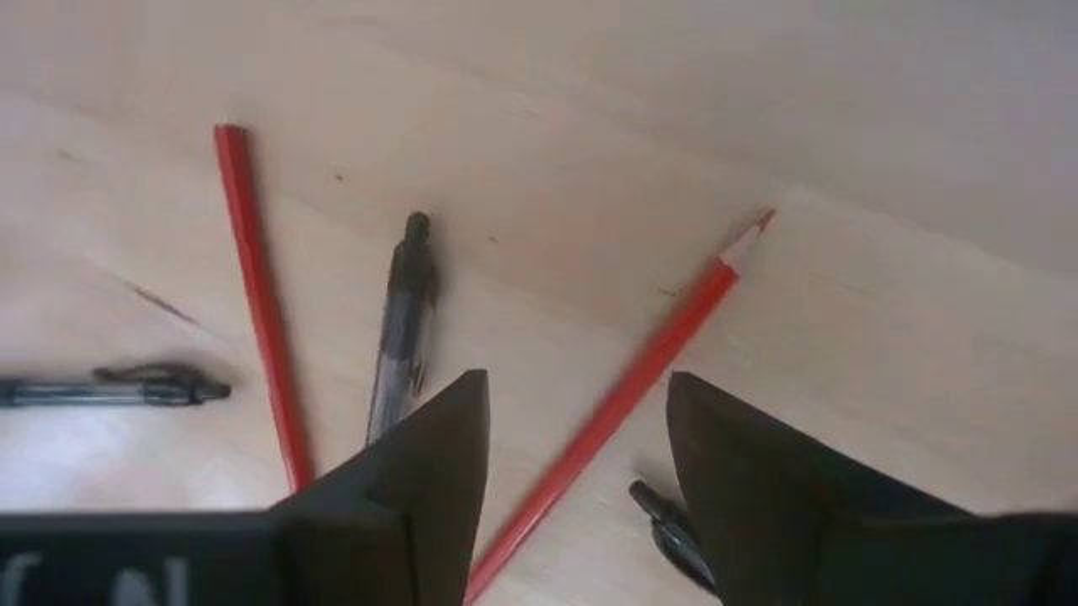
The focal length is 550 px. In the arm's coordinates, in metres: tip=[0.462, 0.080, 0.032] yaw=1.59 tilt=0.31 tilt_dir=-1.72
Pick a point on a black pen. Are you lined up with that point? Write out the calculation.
Black pen: at (413, 275)
Going straight down, the gripper lands at: (619, 328)
Error right in the picture ≈ -0.055 m
Error up in the picture ≈ 0.013 m
Picture right, in the arm's axes = (cos(yaw), sin(yaw)) = (cos(1.59), sin(1.59)) = (-0.019, 1.000)
Picture up, in the arm's axes = (-sin(yaw), cos(yaw)) = (-1.000, -0.019)
Move = error right * picture right + error up * picture up = -0.055 * (-0.019, 1.000) + 0.013 * (-1.000, -0.019) = (-0.012, -0.055) m
Goal = tip + move = (0.462, 0.080) + (-0.012, -0.055) = (0.450, 0.025) m
Distance to move = sqrt((-0.012)^2 + (-0.055)^2) = 0.056 m
Lined up (within 0.02 m)? 0.056 >= 0.02, so no
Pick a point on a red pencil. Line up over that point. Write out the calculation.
Red pencil: at (652, 359)
Going straight down, the gripper lands at: (619, 328)
Error right in the picture ≈ 0.009 m
Error up in the picture ≈ -0.006 m
Picture right, in the arm's axes = (cos(yaw), sin(yaw)) = (cos(1.59), sin(1.59)) = (-0.019, 1.000)
Picture up, in the arm's axes = (-sin(yaw), cos(yaw)) = (-1.000, -0.019)
Move = error right * picture right + error up * picture up = 0.009 * (-0.019, 1.000) + (-0.006) * (-1.000, -0.019) = (0.006, 0.009) m
Goal = tip + move = (0.462, 0.080) + (0.006, 0.009) = (0.468, 0.089) m
Distance to move = sqrt(0.006^2 + 0.009^2) = 0.011 m
Lined up before the move (within 0.02 m)? 0.011 < 0.02, so yes
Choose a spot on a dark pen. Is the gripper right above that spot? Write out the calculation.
Dark pen: at (170, 386)
Going straight down, the gripper lands at: (619, 328)
Error right in the picture ≈ -0.148 m
Error up in the picture ≈ -0.032 m
Picture right, in the arm's axes = (cos(yaw), sin(yaw)) = (cos(1.59), sin(1.59)) = (-0.019, 1.000)
Picture up, in the arm's axes = (-sin(yaw), cos(yaw)) = (-1.000, -0.019)
Move = error right * picture right + error up * picture up = -0.148 * (-0.019, 1.000) + (-0.032) * (-1.000, -0.019) = (0.035, -0.147) m
Goal = tip + move = (0.462, 0.080) + (0.035, -0.147) = (0.497, -0.067) m
Distance to move = sqrt(0.035^2 + (-0.147)^2) = 0.151 m
Lined up (within 0.02 m)? 0.151 >= 0.02, so no
